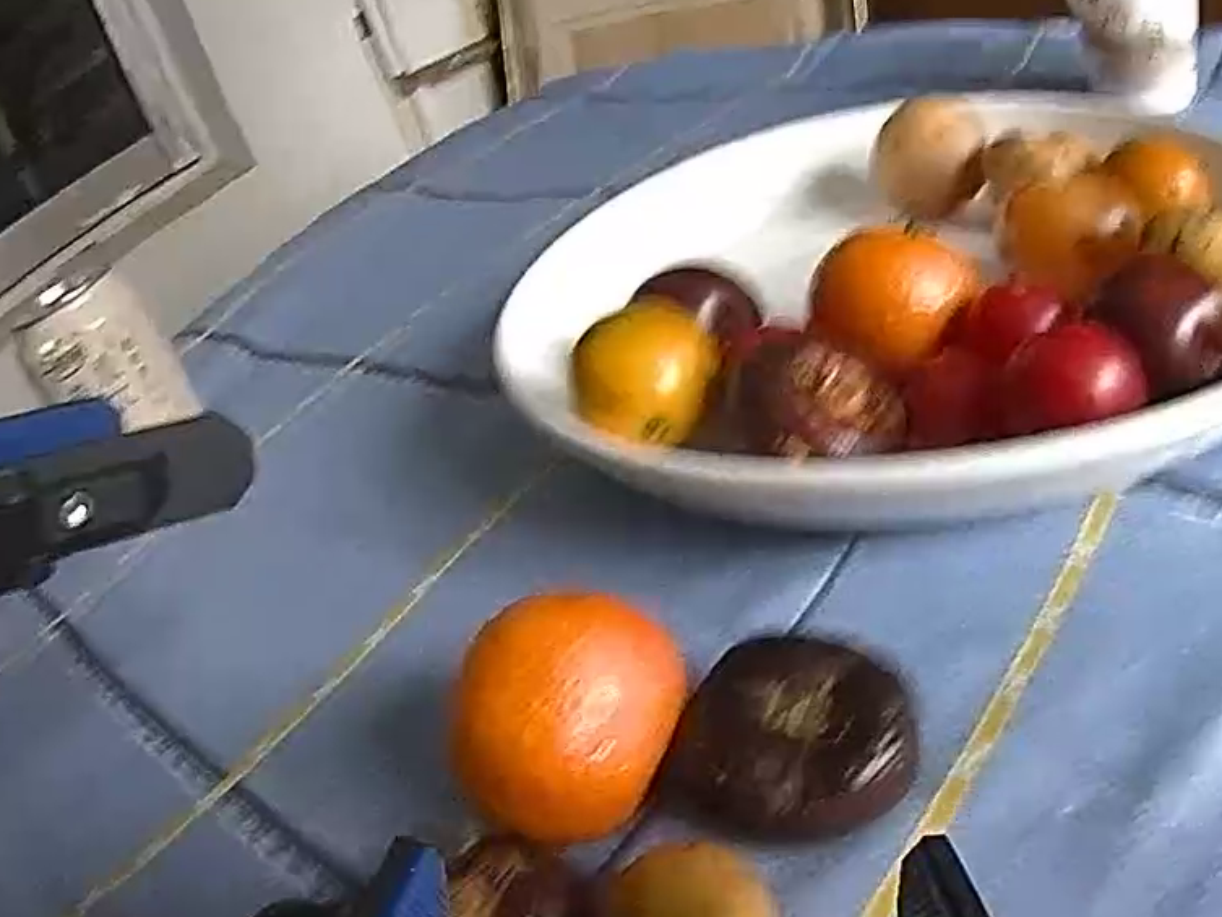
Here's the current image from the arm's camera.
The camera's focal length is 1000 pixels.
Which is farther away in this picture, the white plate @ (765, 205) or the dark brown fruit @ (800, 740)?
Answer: The white plate.
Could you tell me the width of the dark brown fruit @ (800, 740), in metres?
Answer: It measures about 0.042 m.
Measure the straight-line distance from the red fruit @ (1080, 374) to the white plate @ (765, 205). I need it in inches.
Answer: Around 8.2 in, point to point.
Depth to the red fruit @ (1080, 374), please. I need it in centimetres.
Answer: It's about 19.2 cm away.
